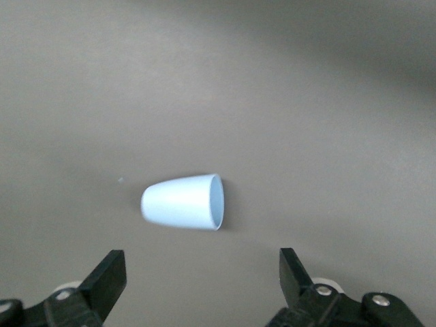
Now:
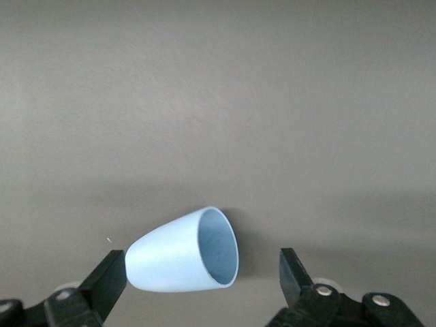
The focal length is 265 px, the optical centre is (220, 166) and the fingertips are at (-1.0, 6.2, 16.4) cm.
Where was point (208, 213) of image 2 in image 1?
[213, 178]
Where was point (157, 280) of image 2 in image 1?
[169, 216]
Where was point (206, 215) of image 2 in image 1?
[213, 180]
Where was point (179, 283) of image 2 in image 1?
[187, 222]
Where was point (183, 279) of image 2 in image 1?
[191, 220]
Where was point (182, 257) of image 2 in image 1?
[193, 204]
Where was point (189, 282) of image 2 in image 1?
[194, 222]
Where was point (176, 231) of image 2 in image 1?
[188, 186]
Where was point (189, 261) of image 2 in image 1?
[199, 209]
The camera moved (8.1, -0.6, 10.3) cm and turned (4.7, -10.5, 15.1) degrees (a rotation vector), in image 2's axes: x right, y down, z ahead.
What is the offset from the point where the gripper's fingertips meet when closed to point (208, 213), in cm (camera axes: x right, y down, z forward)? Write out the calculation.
In image 1: (213, 178)
Lens distortion: small
With the camera's turn undone = (213, 178) rotated by (-4.7, 10.5, -15.1) degrees = (268, 195)
Parallax in x = 268 − 208 = 60 px
Pixels from centre = 268 − 220 = 48 px
Depth = (focal length × move right − pixels from centre × move ahead) / parallax = (265 × 8.1 − 48 × 10.3) / 60 = (2146.5 − 494.4) / 60 = 1652.1 / 60 = 27.5 cm
Right of the camera = (x − centre x) × depth / focal length = (208 − 220) × 27.5 / 265 = -1.2 cm
Down from the camera = (y − centre y) × depth / focal length = (213 − 166) × 27.5 / 265 = 4.9 cm
From the fingertips = (right, down, depth) − fingertips = (-1.2, 4.9, 27.5) − (-1.0, 6.2, 16.4) = (-0.2, -1.3, 11.1) cm
Would the fingertips close on that exact spot? no
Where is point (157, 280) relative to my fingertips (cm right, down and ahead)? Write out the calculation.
In image 1: (169, 216)
Lens distortion: small
With the camera's turn undone = (169, 216) rotated by (-4.7, 10.5, -15.1) degrees = (235, 243)
Parallax in x = 235 − 157 = 78 px
Pixels from centre = 235 − 220 = 15 px
Depth = (focal length × move right − pixels from centre × move ahead) / parallax = (265 × 8.1 − 15 × 10.3) / 78 = (2146.5 − 154.5) / 78 = 1992 / 78 = 25.5 cm
Right of the camera = (x − centre x) × depth / focal length = (157 − 220) × 25.5 / 265 = -6.1 cm
Down from the camera = (y − centre y) × depth / focal length = (280 − 166) × 25.5 / 265 = 11.0 cm
From the fingertips = (right, down, depth) − fingertips = (-6.1, 11.0, 25.5) − (-1.0, 6.2, 16.4) = (-5.1, 4.8, 9.1) cm
Would the fingertips close on that exact spot? no
